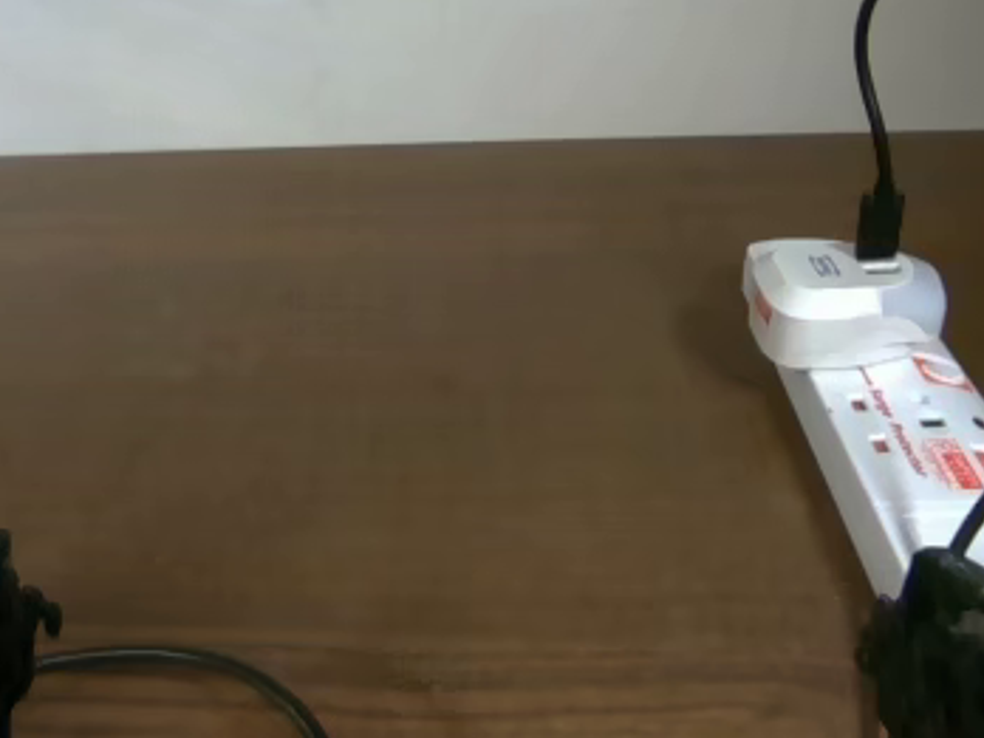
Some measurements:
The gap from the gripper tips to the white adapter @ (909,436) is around 282 mm.
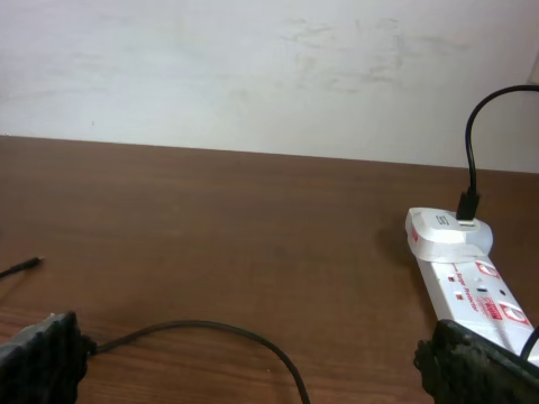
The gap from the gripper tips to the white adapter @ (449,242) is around 298 mm.
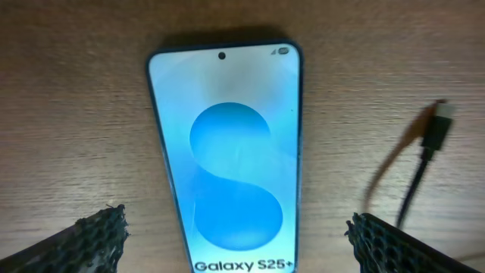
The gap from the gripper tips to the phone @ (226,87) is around 63 mm.
